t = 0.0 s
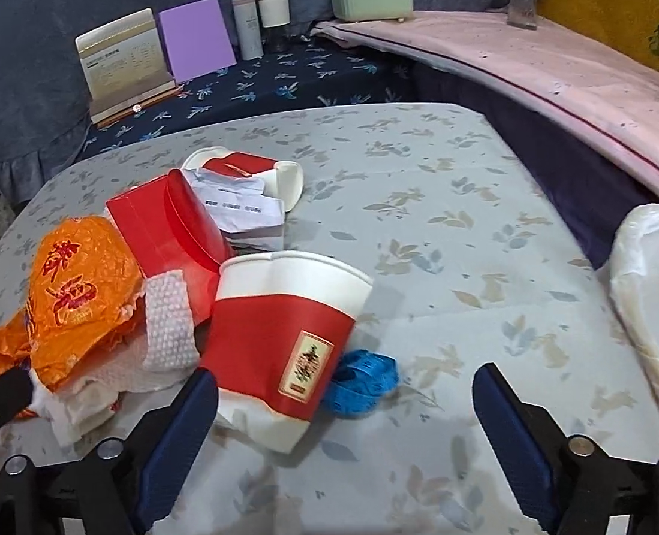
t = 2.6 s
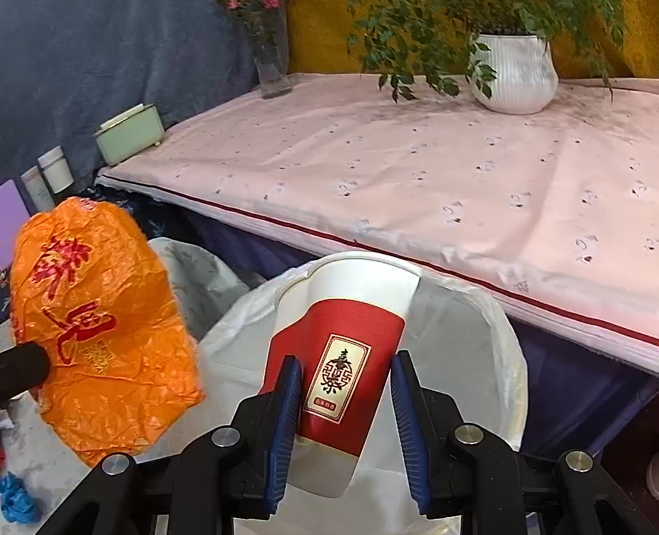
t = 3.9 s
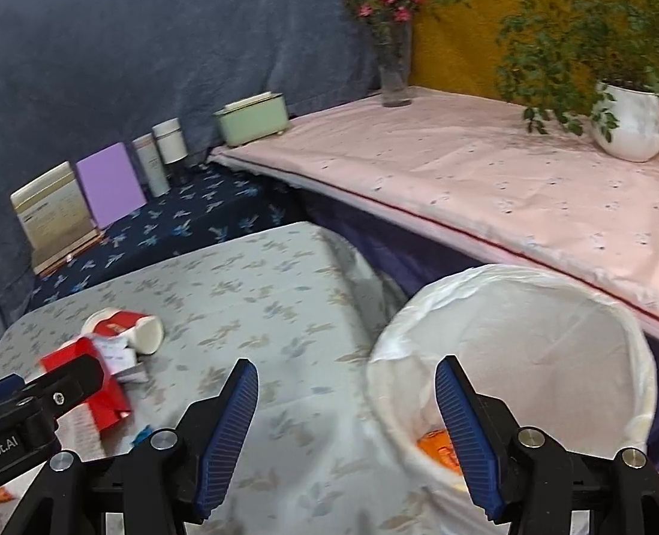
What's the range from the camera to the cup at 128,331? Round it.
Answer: Around 0.36 metres.
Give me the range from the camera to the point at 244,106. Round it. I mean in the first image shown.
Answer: Around 0.61 metres.
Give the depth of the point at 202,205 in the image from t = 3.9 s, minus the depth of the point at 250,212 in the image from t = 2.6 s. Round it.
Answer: 0.43 metres.
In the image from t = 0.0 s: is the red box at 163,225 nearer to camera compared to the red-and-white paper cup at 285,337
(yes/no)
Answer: No.
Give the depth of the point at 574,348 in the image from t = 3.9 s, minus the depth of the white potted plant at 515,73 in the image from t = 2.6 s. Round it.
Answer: -0.13 metres.
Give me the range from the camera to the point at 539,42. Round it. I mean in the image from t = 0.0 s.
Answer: Around 0.65 metres.
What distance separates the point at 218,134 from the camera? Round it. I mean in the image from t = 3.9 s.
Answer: Around 1.08 metres.
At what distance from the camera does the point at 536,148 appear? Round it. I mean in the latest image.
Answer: Around 0.58 metres.
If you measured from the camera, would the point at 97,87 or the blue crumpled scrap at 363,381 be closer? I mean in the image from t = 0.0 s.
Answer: The blue crumpled scrap at 363,381.
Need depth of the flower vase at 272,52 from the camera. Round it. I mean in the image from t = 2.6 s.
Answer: Around 1.00 metres.
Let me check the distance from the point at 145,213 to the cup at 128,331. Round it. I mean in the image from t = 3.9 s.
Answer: Around 0.66 metres.
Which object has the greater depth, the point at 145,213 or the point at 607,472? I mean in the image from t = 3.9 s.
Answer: The point at 145,213.
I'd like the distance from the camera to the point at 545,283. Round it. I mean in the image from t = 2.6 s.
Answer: Around 0.23 metres.
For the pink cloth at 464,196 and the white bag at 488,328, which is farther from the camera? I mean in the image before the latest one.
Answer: The pink cloth.
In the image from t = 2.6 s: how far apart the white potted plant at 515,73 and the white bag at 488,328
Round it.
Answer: Around 0.44 metres.
